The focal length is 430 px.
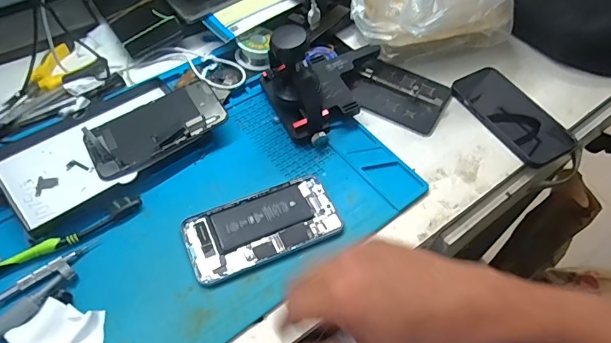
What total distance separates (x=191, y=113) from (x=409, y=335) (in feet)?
1.069

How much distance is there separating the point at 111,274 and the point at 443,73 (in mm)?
450

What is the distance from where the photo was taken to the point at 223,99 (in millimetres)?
517

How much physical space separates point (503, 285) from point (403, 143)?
0.244 metres

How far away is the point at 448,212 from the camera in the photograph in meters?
0.449

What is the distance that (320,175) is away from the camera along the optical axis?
46.7 cm

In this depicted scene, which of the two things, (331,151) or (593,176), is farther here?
(593,176)

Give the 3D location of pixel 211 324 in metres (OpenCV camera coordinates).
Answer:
(-0.081, 0.132, 0.370)

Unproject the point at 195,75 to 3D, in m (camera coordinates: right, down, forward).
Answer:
(-0.136, -0.119, 0.532)

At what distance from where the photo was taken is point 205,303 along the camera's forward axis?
0.379 meters

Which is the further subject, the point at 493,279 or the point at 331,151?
the point at 331,151

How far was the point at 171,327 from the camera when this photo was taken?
365 mm

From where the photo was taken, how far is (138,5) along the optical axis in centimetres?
58.7

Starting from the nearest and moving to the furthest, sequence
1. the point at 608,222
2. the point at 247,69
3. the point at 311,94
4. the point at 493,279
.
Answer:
the point at 493,279 < the point at 311,94 < the point at 247,69 < the point at 608,222

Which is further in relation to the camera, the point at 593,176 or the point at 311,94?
the point at 593,176

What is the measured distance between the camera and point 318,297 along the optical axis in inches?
10.86

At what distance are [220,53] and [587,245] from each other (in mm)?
1398

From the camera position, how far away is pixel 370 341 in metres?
0.263

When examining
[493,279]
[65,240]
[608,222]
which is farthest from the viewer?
[608,222]

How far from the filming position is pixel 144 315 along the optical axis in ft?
1.214

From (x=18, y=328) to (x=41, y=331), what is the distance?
0.020 meters

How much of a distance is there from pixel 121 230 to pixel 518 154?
0.441 meters

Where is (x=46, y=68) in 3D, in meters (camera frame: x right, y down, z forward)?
(-0.321, -0.128, 0.531)
